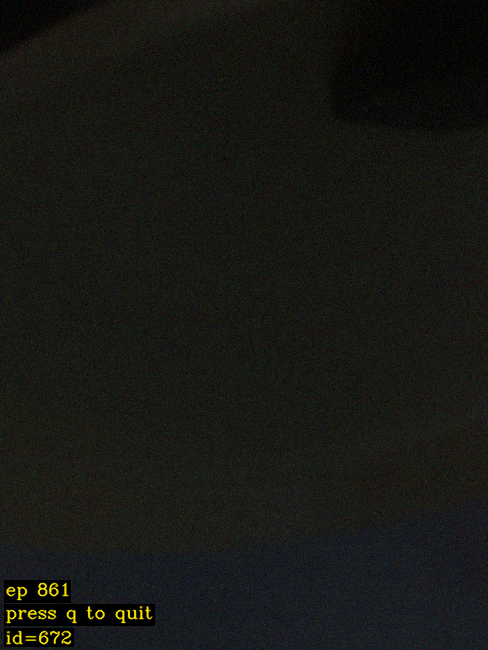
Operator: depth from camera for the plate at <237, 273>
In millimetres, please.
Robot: 176 mm
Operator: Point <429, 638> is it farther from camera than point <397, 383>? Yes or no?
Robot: yes
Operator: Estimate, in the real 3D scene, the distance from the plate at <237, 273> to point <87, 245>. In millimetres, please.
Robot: 33 mm
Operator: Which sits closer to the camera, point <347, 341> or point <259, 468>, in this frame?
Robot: point <347, 341>
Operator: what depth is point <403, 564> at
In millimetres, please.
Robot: 422 mm
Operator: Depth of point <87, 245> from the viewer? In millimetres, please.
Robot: 159 mm
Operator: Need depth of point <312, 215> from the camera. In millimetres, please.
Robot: 165 mm
